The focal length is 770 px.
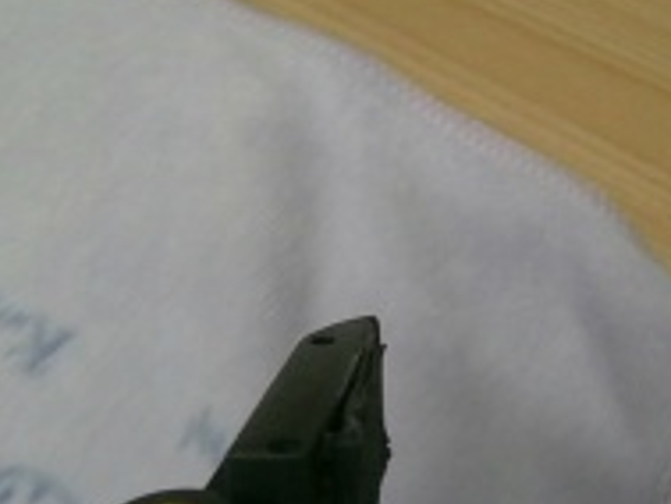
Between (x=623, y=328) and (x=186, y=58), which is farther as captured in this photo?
(x=186, y=58)

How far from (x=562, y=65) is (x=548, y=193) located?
3.5 cm

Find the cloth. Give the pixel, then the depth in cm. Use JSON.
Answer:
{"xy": [101, 250], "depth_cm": 16.0}

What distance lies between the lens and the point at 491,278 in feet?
0.472

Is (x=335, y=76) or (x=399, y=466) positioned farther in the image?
(x=335, y=76)

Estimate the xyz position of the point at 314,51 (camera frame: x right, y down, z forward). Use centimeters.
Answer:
(-0.4, -4.4, 17.9)

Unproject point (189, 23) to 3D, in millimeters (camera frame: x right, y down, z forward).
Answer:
(-31, -51, 187)

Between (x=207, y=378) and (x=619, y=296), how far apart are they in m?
0.076

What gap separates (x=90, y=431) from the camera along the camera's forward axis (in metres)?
0.142

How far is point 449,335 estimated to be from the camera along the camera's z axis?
0.139 metres

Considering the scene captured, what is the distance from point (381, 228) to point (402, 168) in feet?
0.049

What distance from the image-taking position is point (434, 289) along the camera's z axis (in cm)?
14.5

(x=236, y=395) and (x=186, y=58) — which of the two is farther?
(x=186, y=58)

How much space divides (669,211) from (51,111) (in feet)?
0.424

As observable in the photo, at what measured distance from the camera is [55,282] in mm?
158

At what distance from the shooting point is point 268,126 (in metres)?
0.169

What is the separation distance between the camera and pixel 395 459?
118 mm

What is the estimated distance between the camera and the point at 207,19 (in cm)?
18.7
